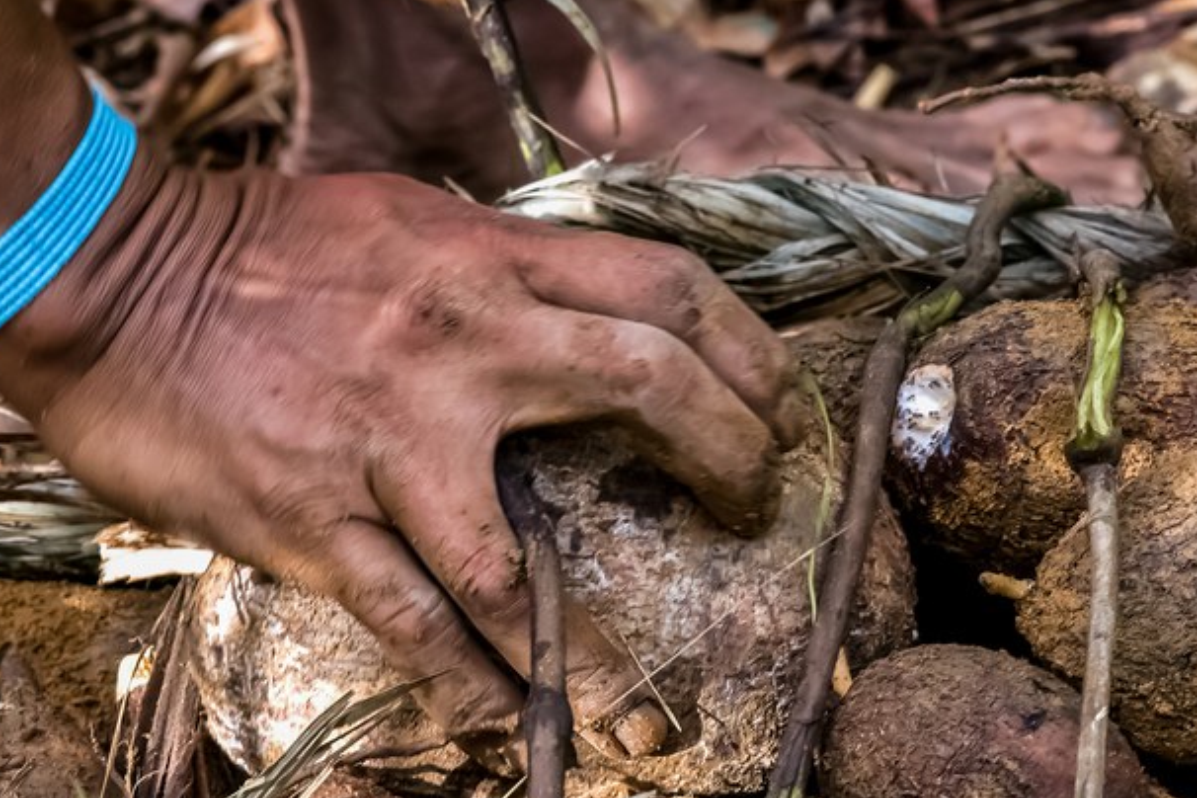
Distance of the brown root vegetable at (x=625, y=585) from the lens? 58.5 centimetres
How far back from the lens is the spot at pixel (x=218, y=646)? 62.1 centimetres
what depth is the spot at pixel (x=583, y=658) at 56.7 centimetres
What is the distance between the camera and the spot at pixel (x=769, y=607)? 58.8 centimetres
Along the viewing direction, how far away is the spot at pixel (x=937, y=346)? 62.8 centimetres
